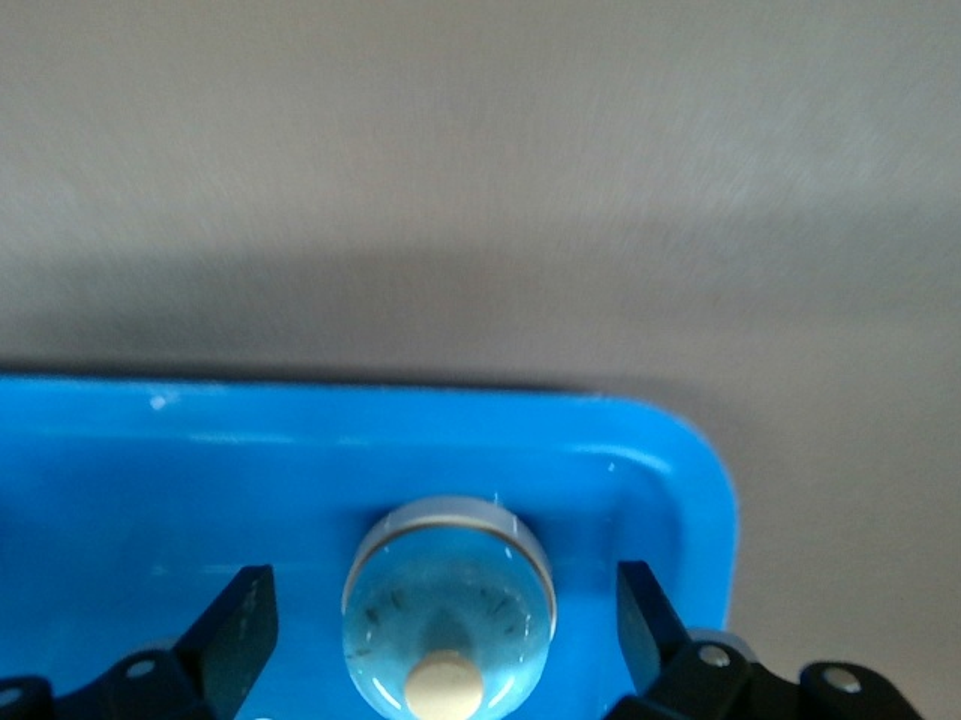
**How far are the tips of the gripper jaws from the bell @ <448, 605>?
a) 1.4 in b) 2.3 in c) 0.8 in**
c

